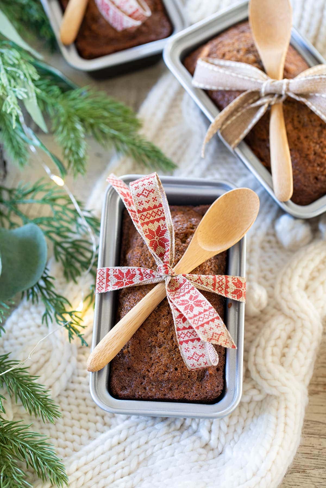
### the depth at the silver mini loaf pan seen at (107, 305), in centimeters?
Looks like 45.0 centimeters.

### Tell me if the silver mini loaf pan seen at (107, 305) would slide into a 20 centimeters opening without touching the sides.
yep

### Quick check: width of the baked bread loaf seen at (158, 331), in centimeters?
Roughly 6.6 centimeters.

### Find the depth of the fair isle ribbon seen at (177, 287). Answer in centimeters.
Somewhere near 43.0 centimeters.

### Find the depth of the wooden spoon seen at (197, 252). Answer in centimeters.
About 43.8 centimeters from the camera.

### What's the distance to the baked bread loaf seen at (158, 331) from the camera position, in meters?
I'd say 0.439 meters.

